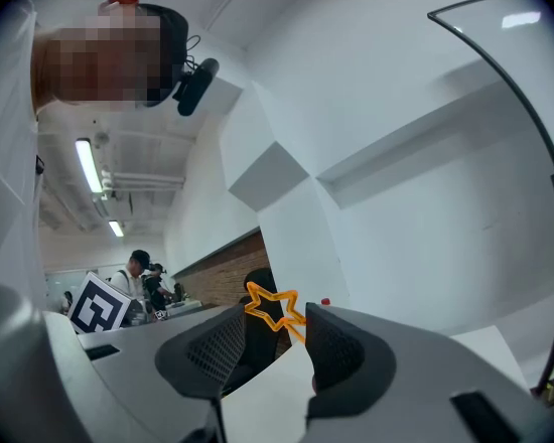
- The point at (374, 185) vs the point at (200, 236), which is nearer the lens?
- the point at (374, 185)
- Work out whether the point at (286, 280) or the point at (211, 225) is the more distant one.
- the point at (211, 225)
- Tell me the distance from the viewpoint to the point at (211, 274). (Unit: centimeters) A rough figure will do. Don't use digits.
- one hundred seventy-eight centimetres
- If I'm looking through this camera, how far away is the point at (246, 96), in centimeters? A rough figure will do. Don't use digits.
- sixty-five centimetres
- Judging from the image, how far is the point at (200, 236) from the point at (286, 280), in centimeters? A rough figure will do. Don't use digits.
- one hundred thirty-three centimetres
- what is distance of the point at (399, 114) to the camera
(Unit: centimeters) A rough figure will do. Don't use digits.
- thirty-seven centimetres
- Estimate how far the point at (211, 274) lies from the point at (246, 96) in the physical scene. (Unit: centimeters) A rough figure will do. Don't use digits.
- one hundred eighty-six centimetres
